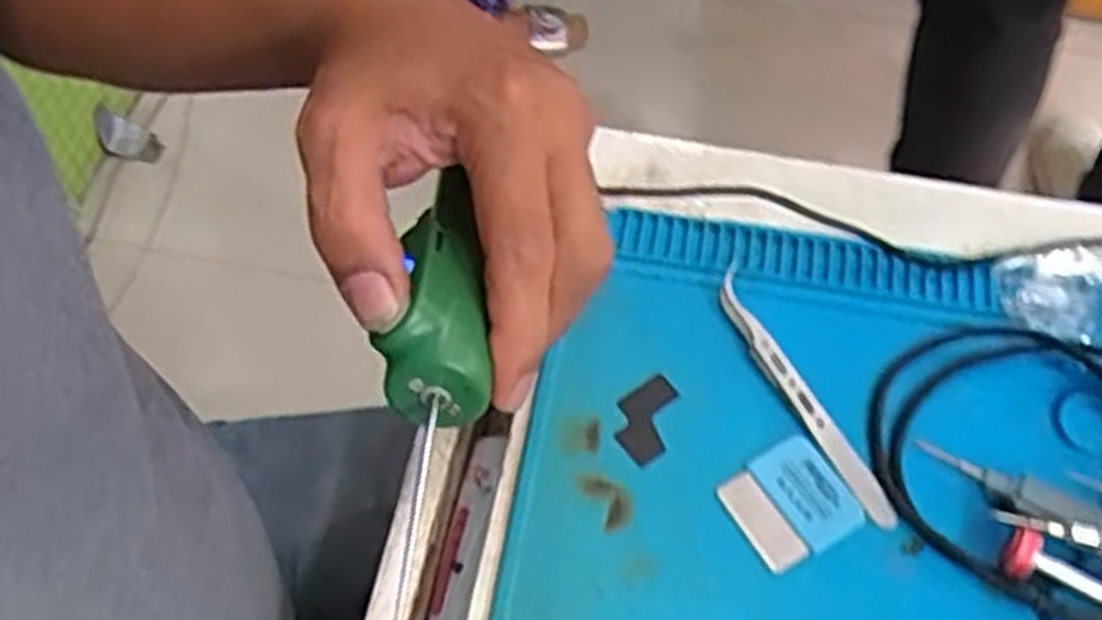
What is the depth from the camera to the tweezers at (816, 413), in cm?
39.6
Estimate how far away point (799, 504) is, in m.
0.375
